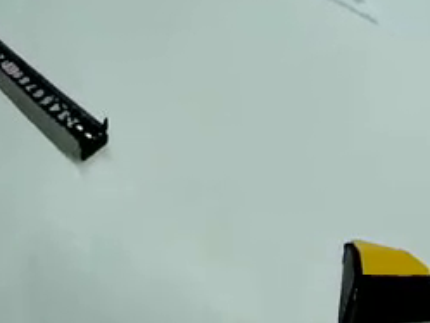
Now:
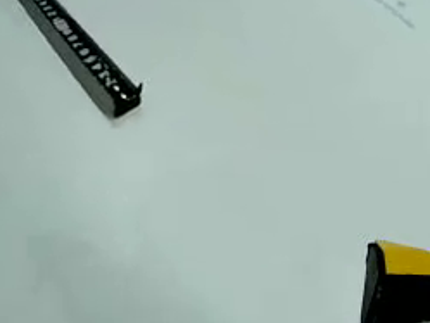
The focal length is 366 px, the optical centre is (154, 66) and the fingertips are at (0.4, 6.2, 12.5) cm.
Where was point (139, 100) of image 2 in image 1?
[106, 138]
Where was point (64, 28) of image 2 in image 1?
[14, 71]
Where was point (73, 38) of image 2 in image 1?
[25, 81]
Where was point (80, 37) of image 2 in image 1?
[32, 78]
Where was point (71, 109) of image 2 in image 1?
[32, 155]
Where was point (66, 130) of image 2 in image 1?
[28, 176]
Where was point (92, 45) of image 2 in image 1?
[47, 86]
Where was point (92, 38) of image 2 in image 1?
[46, 79]
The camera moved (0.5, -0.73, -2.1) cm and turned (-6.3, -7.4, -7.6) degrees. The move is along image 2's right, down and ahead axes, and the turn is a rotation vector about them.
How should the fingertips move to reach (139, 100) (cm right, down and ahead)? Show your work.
Match in image 1: (106, 138)
Lens distortion: small
With the camera's turn undone = (106, 138) rotated by (6.3, 7.4, 7.6) degrees = (148, 93)
Parallax in x = 148 - 139 = 9 px, too small to triangulate
Estimated depth ~ 27.3 cm
Right of the camera = (x - centre x) * depth / focal length = (139 - 154) * 27.3 / 366 = -1.1 cm
Down from the camera = (y - centre y) * depth / focal length = (100 - 66) * 27.3 / 366 = 2.5 cm
Offset = (right, down, depth) - fingertips = (-1.1, 2.5, 27.3) - (0.4, 6.2, 12.5) = (-1.5, -3.7, 14.8) cm
Between the fingers? no
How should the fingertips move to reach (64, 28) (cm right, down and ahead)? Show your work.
Match in image 1: (14, 71)
Lens distortion: small
With the camera's turn undone = (14, 71) rotated by (6.3, 7.4, 7.6) degrees = (68, 16)
Parallax in y = 16 - 28 = -12 px
Pixels from centre = 16 - 66 = -50 px
Depth = (focal length * move down - pixels from centre * move ahead) / parallax = (366 * (-0.73) - (-50) * (-2.1)) / (-12) = (-267.18 - 105) / (-12) = -372.18 / (-12) = 31.0 cm
Right of the camera ~ -7.8 cm
Down from the camera ~ -3.3 cm
Offset = (right, down, depth) - fingertips = (-7.8, -3.3, 31.0) - (0.4, 6.2, 12.5) = (-8.2, -9.5, 18.5) cm
Between the fingers? no
